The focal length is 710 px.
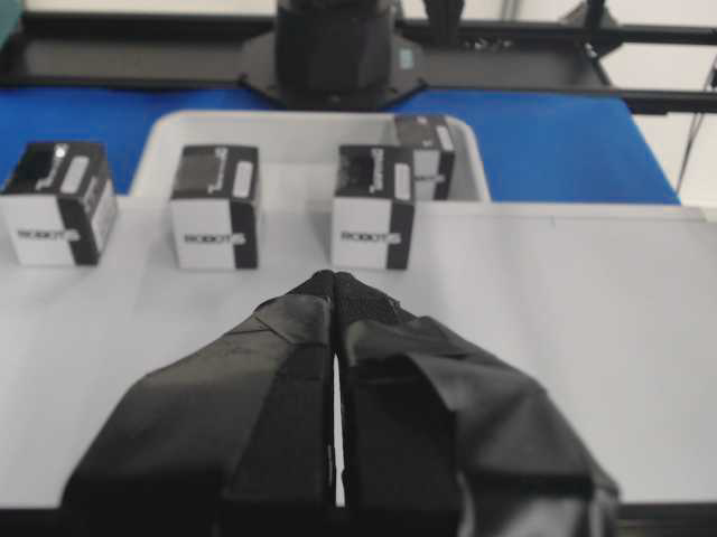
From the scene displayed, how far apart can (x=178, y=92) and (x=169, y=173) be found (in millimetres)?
175

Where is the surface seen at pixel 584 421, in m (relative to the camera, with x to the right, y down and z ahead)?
(0.118, 0.078, 0.351)

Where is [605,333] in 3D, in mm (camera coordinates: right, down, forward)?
(145, 39, 396)

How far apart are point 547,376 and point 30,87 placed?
58.4cm

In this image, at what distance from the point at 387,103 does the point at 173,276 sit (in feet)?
1.096

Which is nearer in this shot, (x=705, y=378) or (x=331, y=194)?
(x=705, y=378)

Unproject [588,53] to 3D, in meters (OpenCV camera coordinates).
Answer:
(0.274, -0.238, 0.801)

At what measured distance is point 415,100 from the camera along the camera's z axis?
2.317 ft

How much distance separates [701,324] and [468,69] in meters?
0.437

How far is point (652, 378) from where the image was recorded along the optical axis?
37.3 cm

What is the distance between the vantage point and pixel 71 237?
0.410m

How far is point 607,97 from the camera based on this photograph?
28.56 inches

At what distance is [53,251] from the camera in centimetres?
41.6

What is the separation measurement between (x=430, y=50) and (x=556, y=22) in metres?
0.160

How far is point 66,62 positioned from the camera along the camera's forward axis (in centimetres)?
74.1

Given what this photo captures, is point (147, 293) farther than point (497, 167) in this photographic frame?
No

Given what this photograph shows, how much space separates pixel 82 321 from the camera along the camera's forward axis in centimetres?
39.3

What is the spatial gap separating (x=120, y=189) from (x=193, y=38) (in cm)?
29.1

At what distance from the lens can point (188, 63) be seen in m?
0.744

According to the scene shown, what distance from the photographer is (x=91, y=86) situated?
2.329 feet
